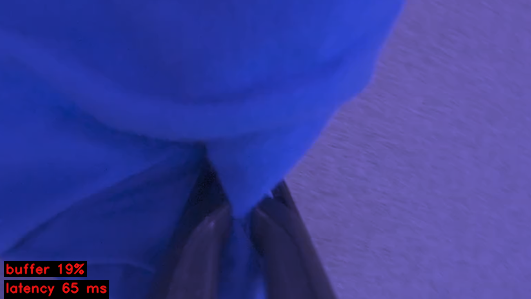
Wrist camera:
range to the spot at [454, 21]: 16.4cm
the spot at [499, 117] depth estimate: 17.9cm
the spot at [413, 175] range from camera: 16.5cm
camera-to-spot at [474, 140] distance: 17.5cm
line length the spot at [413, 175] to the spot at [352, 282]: 5.6cm
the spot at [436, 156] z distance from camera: 16.8cm
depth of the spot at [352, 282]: 16.2cm
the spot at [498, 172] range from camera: 18.2cm
